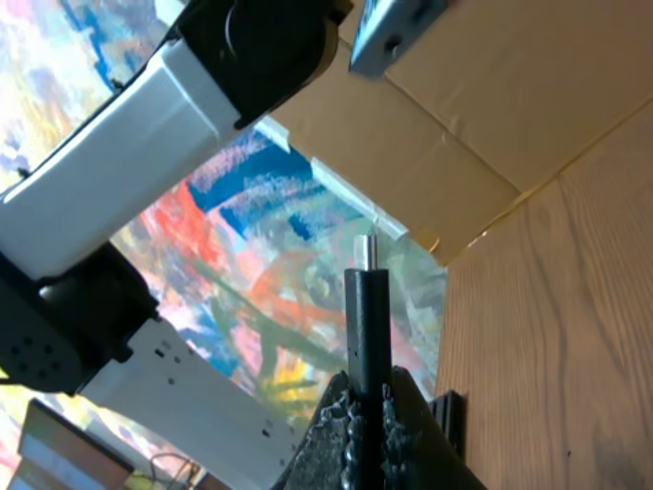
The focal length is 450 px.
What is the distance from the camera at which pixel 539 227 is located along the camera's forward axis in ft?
2.156

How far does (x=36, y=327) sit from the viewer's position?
289 millimetres

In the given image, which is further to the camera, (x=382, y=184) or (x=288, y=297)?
(x=288, y=297)

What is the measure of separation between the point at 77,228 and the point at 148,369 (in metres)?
0.118

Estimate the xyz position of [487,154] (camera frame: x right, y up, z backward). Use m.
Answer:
(0.274, 0.154, -0.735)

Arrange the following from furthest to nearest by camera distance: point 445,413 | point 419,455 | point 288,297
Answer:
point 288,297, point 445,413, point 419,455

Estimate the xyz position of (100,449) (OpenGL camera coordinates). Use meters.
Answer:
(-0.742, -0.676, -1.519)

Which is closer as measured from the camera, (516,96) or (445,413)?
(445,413)

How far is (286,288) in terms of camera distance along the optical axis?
3.484 ft

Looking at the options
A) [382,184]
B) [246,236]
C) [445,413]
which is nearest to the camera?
[445,413]

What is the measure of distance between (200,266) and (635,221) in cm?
90.1

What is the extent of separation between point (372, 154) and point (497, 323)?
0.371 meters

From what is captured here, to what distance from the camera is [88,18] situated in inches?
32.47

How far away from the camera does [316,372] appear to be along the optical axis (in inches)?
47.24

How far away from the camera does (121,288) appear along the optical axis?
348 millimetres

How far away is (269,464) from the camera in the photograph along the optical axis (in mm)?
358

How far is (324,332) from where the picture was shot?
110.7 centimetres

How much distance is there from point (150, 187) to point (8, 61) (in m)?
0.900

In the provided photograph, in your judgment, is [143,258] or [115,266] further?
[143,258]

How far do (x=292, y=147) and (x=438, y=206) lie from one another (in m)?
0.294

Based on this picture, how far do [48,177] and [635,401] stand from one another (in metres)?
0.454

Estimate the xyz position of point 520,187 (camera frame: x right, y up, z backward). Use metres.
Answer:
(0.336, 0.100, -0.745)

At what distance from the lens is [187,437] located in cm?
33.7
